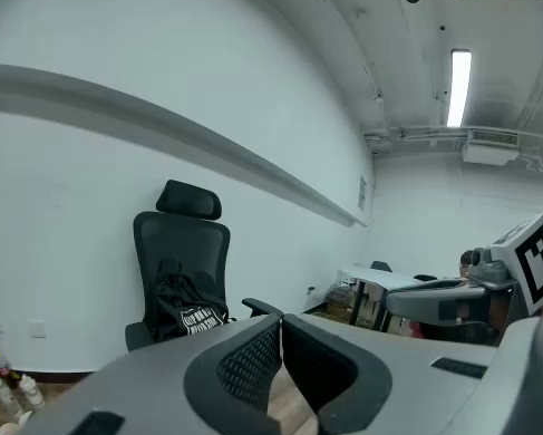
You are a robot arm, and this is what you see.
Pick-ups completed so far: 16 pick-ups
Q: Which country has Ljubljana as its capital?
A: Ljubljana is the capital of Slovenia.
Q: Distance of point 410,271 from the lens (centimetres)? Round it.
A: 240 centimeters.
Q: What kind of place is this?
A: An indoor office or workshop room
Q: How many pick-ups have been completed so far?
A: So far, 16 pick-ups have been completed.
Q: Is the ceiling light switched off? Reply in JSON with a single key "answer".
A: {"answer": "no"}
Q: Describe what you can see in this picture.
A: A black mesh office chair with a headrest stands against a white wall, with a dark item bearing white lettering on its seat. Dark gripper fingers reach in over a grey surface at the bottom. Farther back there is a white table, some equipment and a long ceiling light.
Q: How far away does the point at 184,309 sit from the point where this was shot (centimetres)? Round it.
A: 54 centimeters.
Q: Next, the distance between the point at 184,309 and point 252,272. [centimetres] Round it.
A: 69 centimeters.
